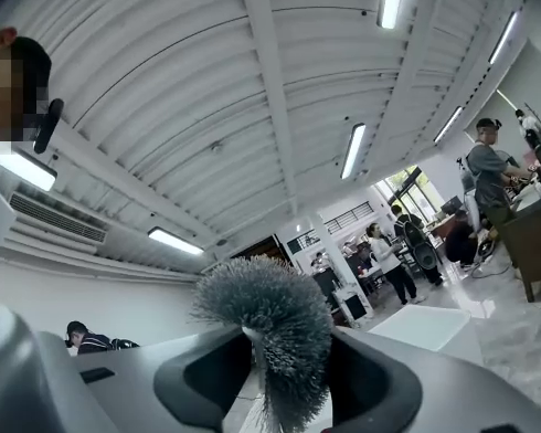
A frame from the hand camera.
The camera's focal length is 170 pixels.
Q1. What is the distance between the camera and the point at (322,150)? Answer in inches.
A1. 103.0 in from the camera.

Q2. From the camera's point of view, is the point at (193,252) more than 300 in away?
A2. No

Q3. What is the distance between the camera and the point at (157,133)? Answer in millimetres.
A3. Approximately 1410 mm.

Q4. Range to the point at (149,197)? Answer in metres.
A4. Close to 1.727 m.

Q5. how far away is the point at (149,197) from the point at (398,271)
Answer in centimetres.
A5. Around 376.7 cm, point to point.

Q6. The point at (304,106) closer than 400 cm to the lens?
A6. Yes

